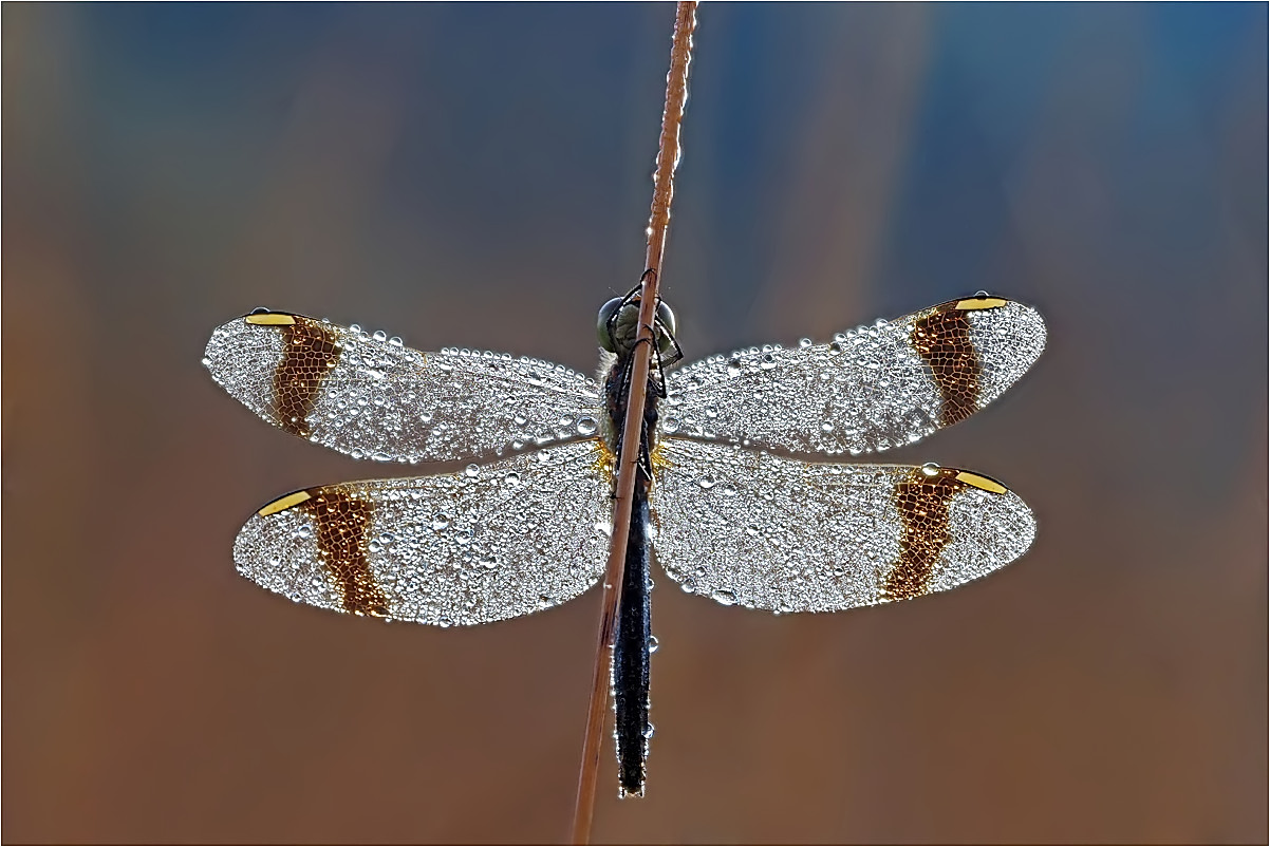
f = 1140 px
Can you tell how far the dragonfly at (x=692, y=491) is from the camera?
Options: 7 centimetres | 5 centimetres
7 centimetres
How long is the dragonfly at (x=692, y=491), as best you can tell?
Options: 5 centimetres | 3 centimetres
5 centimetres
